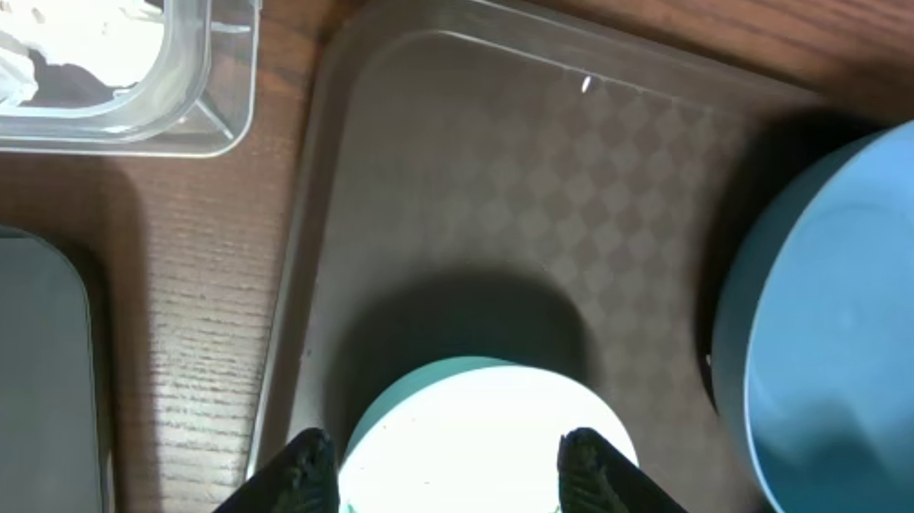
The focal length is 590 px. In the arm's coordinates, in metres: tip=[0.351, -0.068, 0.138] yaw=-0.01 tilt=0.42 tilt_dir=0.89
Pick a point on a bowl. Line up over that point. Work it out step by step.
Bowl: pixel (869, 330)
Where the gripper would land: (343, 289)
Gap right in the image ≈ 0.264 m
Gap up in the image ≈ -0.030 m
Image right, in the arm's axes = (cos(yaw), sin(yaw)) = (cos(-0.01), sin(-0.01)) = (1.000, -0.010)
Image up, in the arm's axes = (-sin(yaw), cos(yaw)) = (0.010, 1.000)
Move = gap right · image right + gap up · image up = 0.264 · (1.000, -0.010) + (-0.030) · (0.010, 1.000) = (0.264, -0.033) m
Target = tip + move = (0.351, -0.068) + (0.264, -0.033) = (0.615, -0.101) m
Length of the move = √(0.264² + (-0.033)²) = 0.266 m
Lined up already (within 0.02 m)? 0.266 ≥ 0.02, so no
